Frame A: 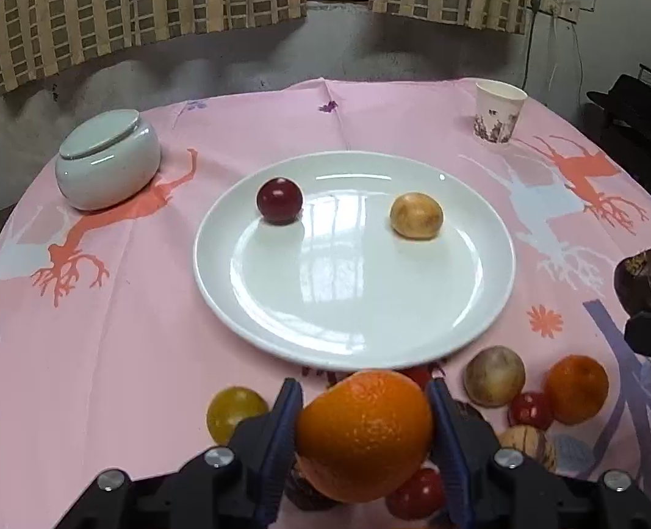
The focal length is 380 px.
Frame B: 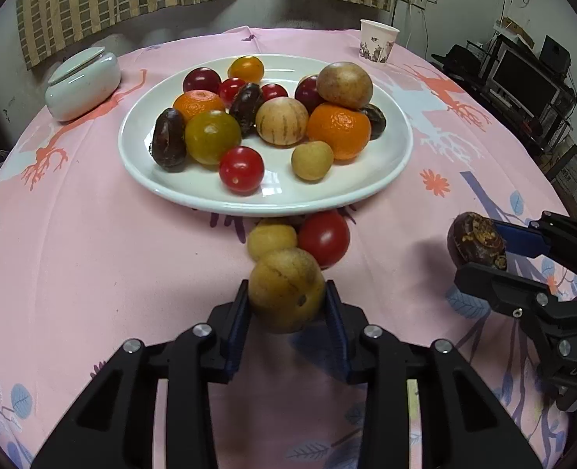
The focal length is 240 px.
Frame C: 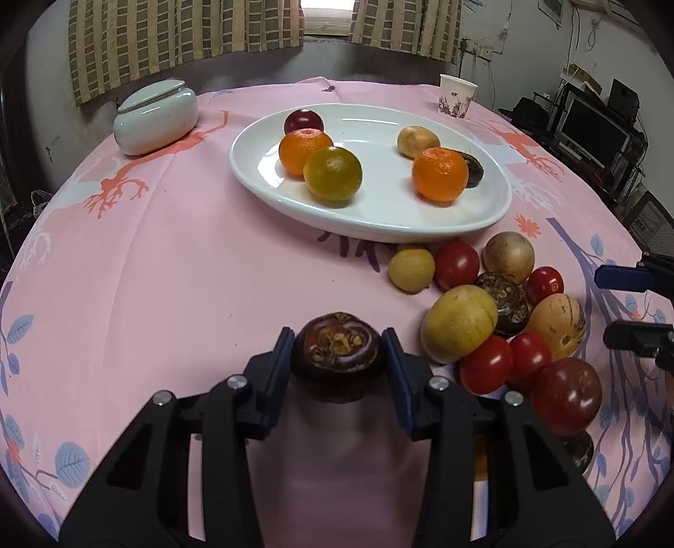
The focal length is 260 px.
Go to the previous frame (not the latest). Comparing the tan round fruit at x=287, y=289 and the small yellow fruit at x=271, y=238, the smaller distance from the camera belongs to the tan round fruit.
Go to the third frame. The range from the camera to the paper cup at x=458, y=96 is 0.346 meters.
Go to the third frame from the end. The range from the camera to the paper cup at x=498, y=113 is 0.423 meters.
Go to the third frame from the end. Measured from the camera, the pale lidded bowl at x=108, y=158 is 0.350 meters away.
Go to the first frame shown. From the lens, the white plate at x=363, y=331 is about 0.254 meters away.
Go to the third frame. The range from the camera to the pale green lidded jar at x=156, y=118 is 0.232 meters.
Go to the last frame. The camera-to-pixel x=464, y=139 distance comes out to 0.248 meters.
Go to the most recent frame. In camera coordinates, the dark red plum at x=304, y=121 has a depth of 0.228 meters.
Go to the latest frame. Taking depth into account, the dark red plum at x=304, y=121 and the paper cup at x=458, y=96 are 0.313 meters apart.
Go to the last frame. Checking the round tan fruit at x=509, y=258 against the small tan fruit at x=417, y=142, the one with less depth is the round tan fruit.
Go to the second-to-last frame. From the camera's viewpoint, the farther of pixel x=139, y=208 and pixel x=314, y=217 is pixel x=139, y=208.
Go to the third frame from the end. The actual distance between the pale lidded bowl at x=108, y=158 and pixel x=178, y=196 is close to 0.095 meters.
